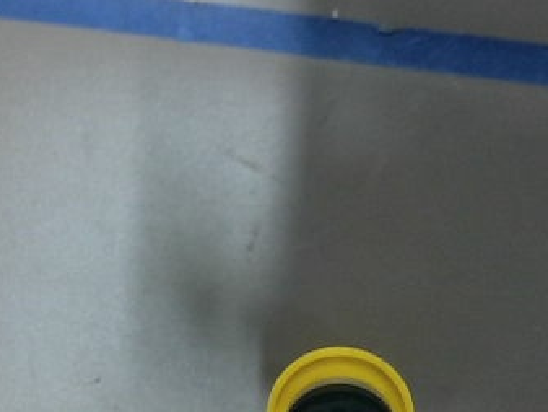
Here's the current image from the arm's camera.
Tell me the distance from the camera to the spot at pixel (41, 411). I need it in centimeters. A rough figure will do. Number only. -> 21
Estimate the camera's range to the spot at pixel (343, 214). I need it in centimeters. A rough figure will do. Number only. -> 20
Between the spot at pixel (402, 116) and the spot at pixel (96, 18), what's the distance? I need it in centimeters. A rough figure will do. Number only. -> 8
Does the spot at pixel (371, 199) sit beyond the 9.8 centimeters mark from the camera? Reply YES or NO. -> YES
